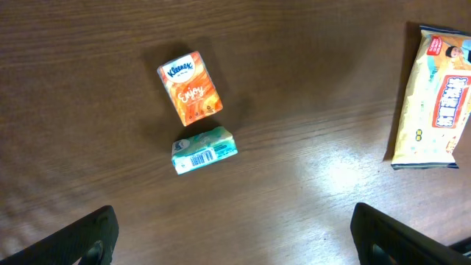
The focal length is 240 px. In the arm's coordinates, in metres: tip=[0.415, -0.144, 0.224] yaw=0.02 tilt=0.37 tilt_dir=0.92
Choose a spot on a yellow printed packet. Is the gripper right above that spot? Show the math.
Yellow printed packet: pixel (437, 106)
Where the gripper would land: (193, 128)
Offset right in the picture ≈ 0.387 m
Offset up in the picture ≈ 0.030 m
Picture right, in the arm's axes = (cos(yaw), sin(yaw)) = (cos(0.02), sin(0.02)) = (1.000, 0.020)
Picture up, in the arm's axes = (-sin(yaw), cos(yaw)) = (-0.020, 1.000)
Move = offset right × picture right + offset up × picture up = 0.387 × (1.000, 0.020) + 0.030 × (-0.020, 1.000) = (0.386, 0.038) m
New position = tip + move = (0.415, -0.144) + (0.386, 0.038) = (0.801, -0.106) m
Distance to move = √(0.386² + 0.038²) = 0.388 m
Lined up (within 0.02 m)? 0.388 ≥ 0.02, so no
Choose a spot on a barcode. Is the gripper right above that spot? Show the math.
Barcode: pixel (203, 157)
Where the gripper would land: (193, 128)
Offset right in the picture ≈ 0.007 m
Offset up in the picture ≈ -0.025 m
Picture right, in the arm's axes = (cos(yaw), sin(yaw)) = (cos(0.02), sin(0.02)) = (1.000, 0.020)
Picture up, in the arm's axes = (-sin(yaw), cos(yaw)) = (-0.020, 1.000)
Move = offset right × picture right + offset up × picture up = 0.007 × (1.000, 0.020) + (-0.025) × (-0.020, 1.000) = (0.007, -0.025) m
New position = tip + move = (0.415, -0.144) + (0.007, -0.025) = (0.422, -0.169) m
Distance to move = √(0.007² + (-0.025)²) = 0.026 m
Lined up (within 0.02 m)? 0.026 ≥ 0.02, so no
